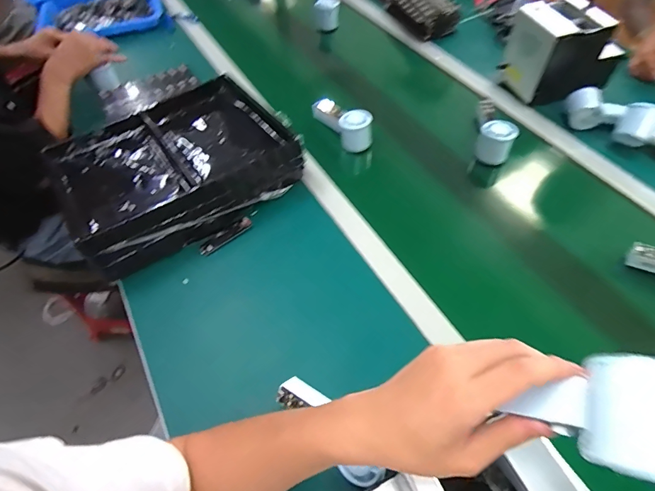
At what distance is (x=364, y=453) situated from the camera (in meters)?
0.289

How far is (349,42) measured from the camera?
114.6 centimetres

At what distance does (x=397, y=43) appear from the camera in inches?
47.93

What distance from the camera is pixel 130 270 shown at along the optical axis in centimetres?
64.5

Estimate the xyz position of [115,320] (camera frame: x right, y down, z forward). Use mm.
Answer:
(-719, 255, 1349)

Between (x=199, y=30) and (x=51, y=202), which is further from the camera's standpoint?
(x=199, y=30)

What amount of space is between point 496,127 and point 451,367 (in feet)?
1.836

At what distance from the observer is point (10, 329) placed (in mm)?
1317

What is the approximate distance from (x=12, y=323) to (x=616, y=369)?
5.372 feet

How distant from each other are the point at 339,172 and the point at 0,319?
126.0 cm

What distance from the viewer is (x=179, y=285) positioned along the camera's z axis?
611 millimetres

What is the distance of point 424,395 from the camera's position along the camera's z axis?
0.272 meters

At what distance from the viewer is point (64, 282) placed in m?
1.030

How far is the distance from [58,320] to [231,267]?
1.085 metres

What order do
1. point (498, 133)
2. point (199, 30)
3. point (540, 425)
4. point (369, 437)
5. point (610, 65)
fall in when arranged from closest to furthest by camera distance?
point (540, 425)
point (369, 437)
point (498, 133)
point (610, 65)
point (199, 30)

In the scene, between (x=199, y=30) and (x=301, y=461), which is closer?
(x=301, y=461)

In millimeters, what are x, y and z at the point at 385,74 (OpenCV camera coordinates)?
(190, -558, 1296)

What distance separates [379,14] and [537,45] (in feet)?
1.759

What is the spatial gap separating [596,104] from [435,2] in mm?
496

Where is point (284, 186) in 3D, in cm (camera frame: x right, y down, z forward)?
(-7.6, -10.5, 70.2)

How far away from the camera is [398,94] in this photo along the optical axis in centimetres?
136.5

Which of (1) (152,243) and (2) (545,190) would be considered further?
(2) (545,190)

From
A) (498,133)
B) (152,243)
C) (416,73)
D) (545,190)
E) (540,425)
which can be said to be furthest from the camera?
(416,73)
